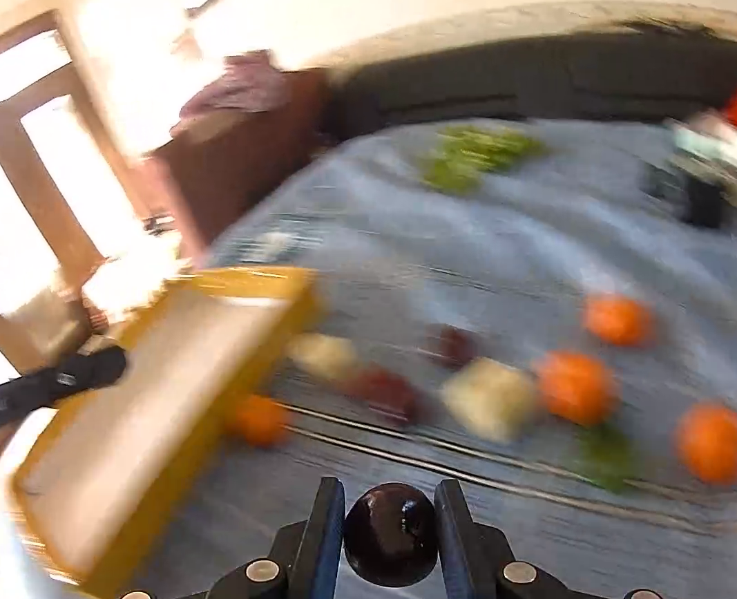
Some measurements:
Q1. I need to know: is the spot at pixel (479, 278) nearer the camera than the spot at pixel (346, 86) is? Write 1 for yes and 0 for no.
A1. 1

Q2. I need to know: is the spot at pixel (144, 508) nearer the camera than the spot at pixel (606, 482) is? Write 1 for yes and 0 for no.
A2. 0

Q3. I need to know: is the spot at pixel (617, 351) nearer the camera than the spot at pixel (134, 247) is? Write 1 for yes and 0 for no.
A3. 1

Q4. From the camera, how far is the spot at pixel (483, 432)? Round it.
A4. around 9 inches

